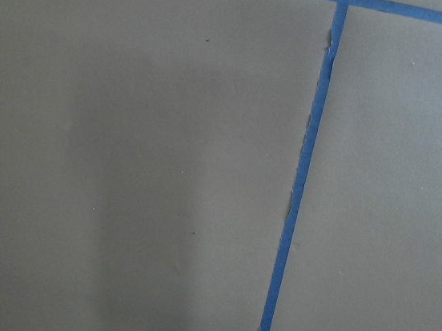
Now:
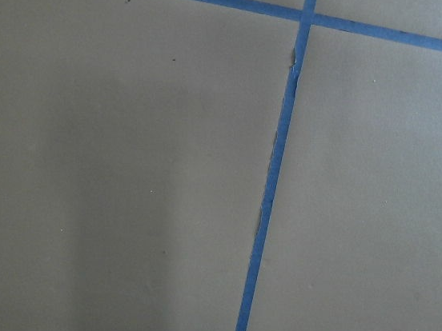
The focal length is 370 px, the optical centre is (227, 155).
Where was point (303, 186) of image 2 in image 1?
[336, 171]
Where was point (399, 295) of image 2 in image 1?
[431, 284]
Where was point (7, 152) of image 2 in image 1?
[43, 130]
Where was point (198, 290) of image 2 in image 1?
[227, 272]
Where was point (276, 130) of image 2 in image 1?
[310, 113]
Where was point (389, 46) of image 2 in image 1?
[430, 28]
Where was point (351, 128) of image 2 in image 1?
[388, 112]
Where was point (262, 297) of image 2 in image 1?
[290, 281]
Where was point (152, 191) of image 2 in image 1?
[183, 172]
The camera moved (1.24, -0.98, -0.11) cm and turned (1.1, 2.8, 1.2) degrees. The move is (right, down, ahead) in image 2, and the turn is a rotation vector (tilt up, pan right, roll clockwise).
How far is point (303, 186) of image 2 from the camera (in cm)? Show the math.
Match in image 1: (336, 171)
Lens distortion: small
Corrected for the turn = (336, 171) rotated by (-1.1, -2.8, -1.2) degrees = (317, 176)
Parallax in x = 317 - 303 = 14 px
Pixels from centre = 317 - 227 = 90 px
Depth = (focal length * move right - pixels from centre * move ahead) / parallax = (370 * 1.24 - 90 * (-0.11)) / 14 = (458.8 - (-9.9)) / 14 = 468.7 / 14 = 33.5 cm
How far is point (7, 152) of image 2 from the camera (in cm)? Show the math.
Match in image 1: (43, 130)
Lens distortion: small
Corrected for the turn = (43, 130) rotated by (-1.1, -2.8, -1.2) degrees = (20, 141)
Parallax in x = 20 - 7 = 13 px
Pixels from centre = 20 - 227 = -207 px
Depth = (focal length * move right - pixels from centre * move ahead) / parallax = (370 * 1.24 - (-207) * (-0.11)) / 13 = (458.8 - 22.77) / 13 = 436.03 / 13 = 33.5 cm
